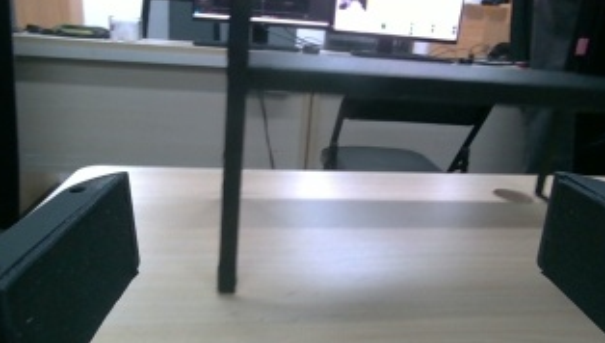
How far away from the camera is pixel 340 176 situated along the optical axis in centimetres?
58.2

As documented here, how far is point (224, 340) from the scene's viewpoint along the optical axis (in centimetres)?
27.0

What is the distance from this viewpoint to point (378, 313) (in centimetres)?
30.9

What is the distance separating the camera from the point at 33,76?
1.367 metres

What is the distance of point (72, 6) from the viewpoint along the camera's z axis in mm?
3223

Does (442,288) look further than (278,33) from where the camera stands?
No

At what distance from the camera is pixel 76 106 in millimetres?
1422

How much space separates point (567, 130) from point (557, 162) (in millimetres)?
112

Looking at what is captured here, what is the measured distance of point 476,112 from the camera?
1.195 metres

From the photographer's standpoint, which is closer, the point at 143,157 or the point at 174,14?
the point at 143,157

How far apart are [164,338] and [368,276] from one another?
6.60 inches

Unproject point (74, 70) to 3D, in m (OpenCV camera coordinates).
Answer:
(-0.772, -0.342, 1.386)

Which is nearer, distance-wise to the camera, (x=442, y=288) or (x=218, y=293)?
(x=218, y=293)

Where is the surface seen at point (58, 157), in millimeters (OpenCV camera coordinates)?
(-865, -51, 1464)

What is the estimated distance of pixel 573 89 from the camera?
308 mm

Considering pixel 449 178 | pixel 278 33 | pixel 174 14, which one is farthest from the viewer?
pixel 174 14

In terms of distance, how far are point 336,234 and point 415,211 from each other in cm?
12.1

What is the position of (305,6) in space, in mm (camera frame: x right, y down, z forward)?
(11, -702, 1767)

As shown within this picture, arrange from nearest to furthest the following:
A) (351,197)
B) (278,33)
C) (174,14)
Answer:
(351,197) < (278,33) < (174,14)

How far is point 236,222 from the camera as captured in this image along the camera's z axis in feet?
0.982

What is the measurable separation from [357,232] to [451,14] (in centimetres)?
167.4

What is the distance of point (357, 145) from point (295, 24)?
2.003 feet

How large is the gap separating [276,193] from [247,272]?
17.2cm
